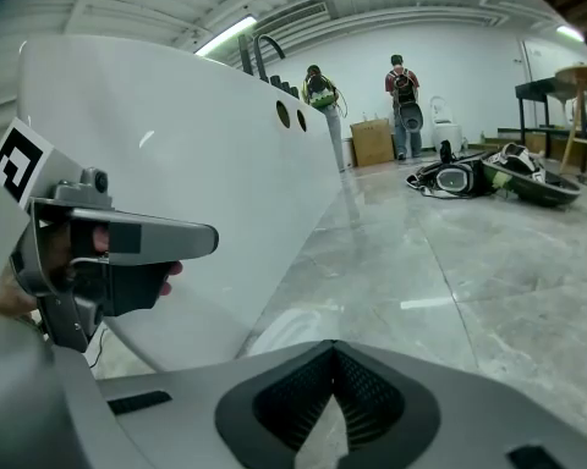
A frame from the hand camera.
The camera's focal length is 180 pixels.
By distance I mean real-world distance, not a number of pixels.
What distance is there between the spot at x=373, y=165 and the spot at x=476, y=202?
1897 millimeters
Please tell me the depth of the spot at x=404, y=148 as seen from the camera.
2043 millimeters
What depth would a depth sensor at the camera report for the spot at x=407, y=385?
48 millimeters
